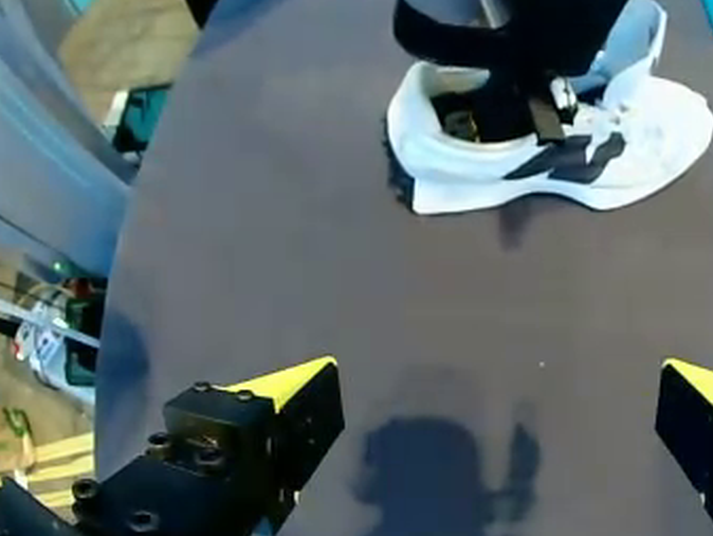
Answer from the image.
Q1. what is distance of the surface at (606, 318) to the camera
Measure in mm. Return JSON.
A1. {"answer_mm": 308}

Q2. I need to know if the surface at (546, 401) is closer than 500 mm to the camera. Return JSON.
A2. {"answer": true}

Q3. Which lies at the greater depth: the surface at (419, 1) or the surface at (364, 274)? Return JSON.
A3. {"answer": "surface at (364, 274)"}

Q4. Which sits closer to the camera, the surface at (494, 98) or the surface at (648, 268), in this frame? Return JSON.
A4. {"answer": "surface at (494, 98)"}

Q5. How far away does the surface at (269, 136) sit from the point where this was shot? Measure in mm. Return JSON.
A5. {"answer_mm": 411}

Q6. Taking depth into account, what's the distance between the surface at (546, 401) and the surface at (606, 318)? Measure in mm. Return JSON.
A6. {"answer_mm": 82}

